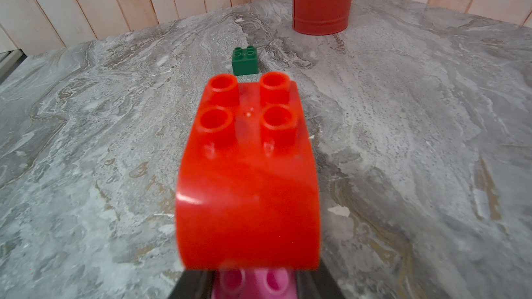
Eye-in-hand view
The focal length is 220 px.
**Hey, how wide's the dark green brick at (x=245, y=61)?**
approximately 3.2 cm

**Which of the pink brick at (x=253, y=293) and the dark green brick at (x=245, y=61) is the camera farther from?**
the dark green brick

